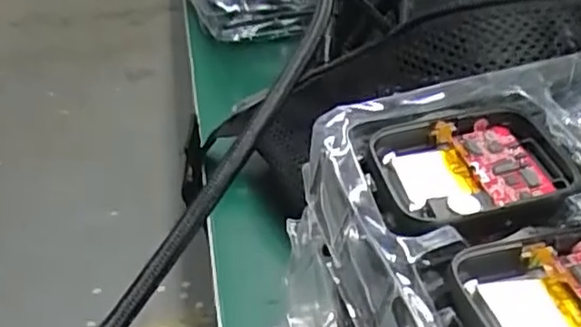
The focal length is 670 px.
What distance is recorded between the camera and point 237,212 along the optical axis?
37.6 cm

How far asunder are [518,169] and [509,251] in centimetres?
3.2

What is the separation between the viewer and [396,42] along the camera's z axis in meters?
0.316

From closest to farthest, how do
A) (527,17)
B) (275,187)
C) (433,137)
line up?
(433,137) → (527,17) → (275,187)

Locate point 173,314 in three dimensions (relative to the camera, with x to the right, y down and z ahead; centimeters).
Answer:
(-22.8, 29.6, 130.2)

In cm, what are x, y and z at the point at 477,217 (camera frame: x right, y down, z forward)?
(4.0, 1.2, 14.1)

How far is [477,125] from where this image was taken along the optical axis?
16.9cm

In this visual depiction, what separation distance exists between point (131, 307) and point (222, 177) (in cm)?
3.9

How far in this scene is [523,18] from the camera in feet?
0.951

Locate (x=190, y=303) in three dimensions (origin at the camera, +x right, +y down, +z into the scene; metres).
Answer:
(-0.198, 0.280, 1.323)

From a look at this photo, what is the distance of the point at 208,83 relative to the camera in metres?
0.618

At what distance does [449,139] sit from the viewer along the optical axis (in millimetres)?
169

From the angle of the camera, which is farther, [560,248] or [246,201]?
[246,201]

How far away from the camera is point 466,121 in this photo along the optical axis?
0.169m

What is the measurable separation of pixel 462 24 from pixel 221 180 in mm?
166

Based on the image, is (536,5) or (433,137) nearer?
(433,137)

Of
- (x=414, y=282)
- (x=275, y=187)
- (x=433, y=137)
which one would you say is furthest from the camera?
(x=275, y=187)

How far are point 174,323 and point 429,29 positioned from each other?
1.078 meters

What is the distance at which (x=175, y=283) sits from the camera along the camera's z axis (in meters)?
1.352

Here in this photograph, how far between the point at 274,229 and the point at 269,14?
0.255 m

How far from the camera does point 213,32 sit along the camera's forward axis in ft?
1.817
